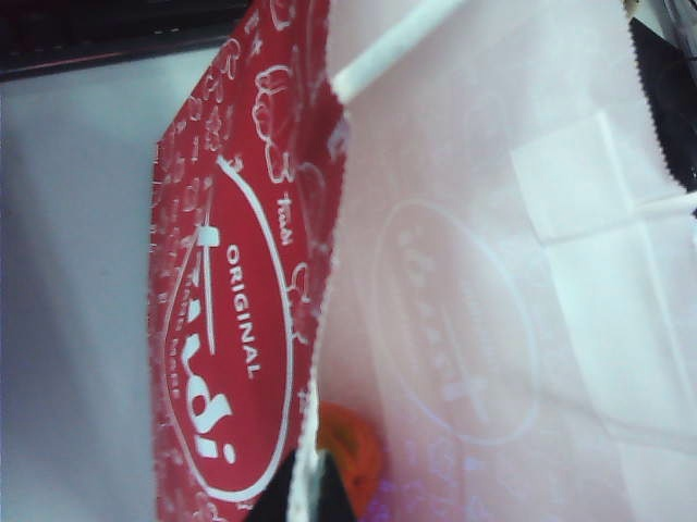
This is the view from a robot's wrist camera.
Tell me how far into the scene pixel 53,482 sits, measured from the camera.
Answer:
28.6 centimetres
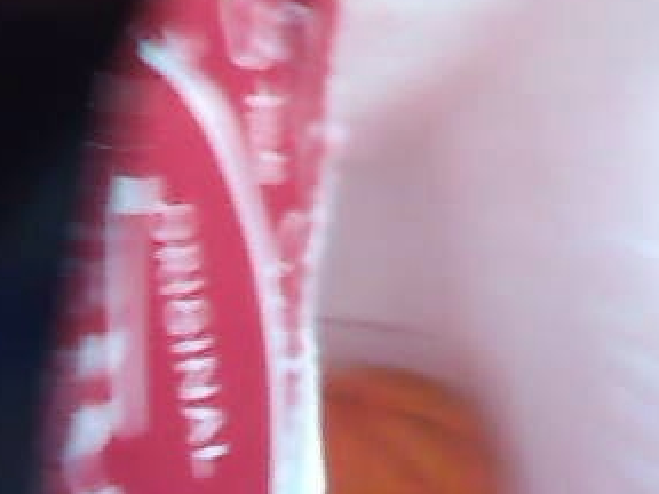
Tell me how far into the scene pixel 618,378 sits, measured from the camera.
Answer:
20.8 centimetres
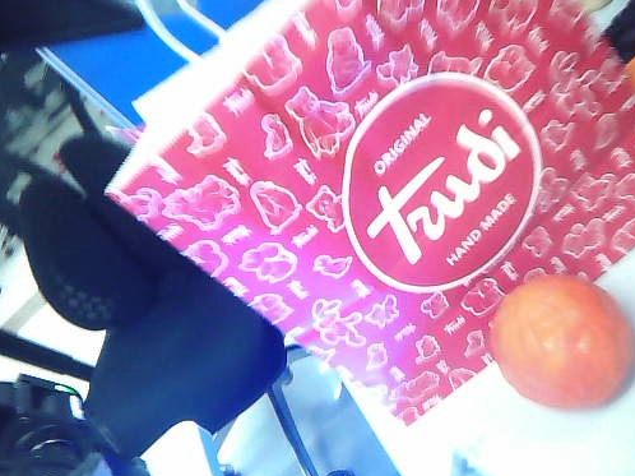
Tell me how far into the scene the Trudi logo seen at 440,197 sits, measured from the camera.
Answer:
32.8 centimetres
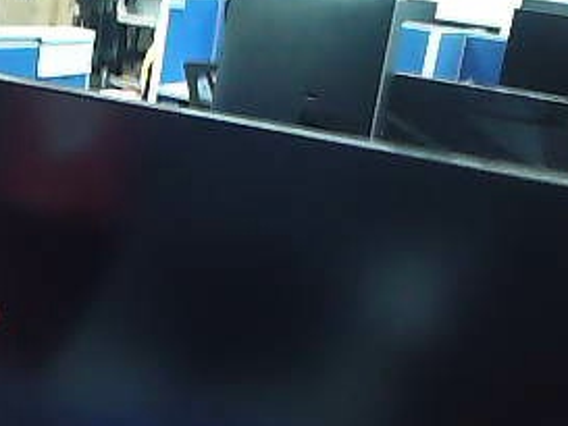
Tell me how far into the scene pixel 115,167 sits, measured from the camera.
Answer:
60.0 centimetres
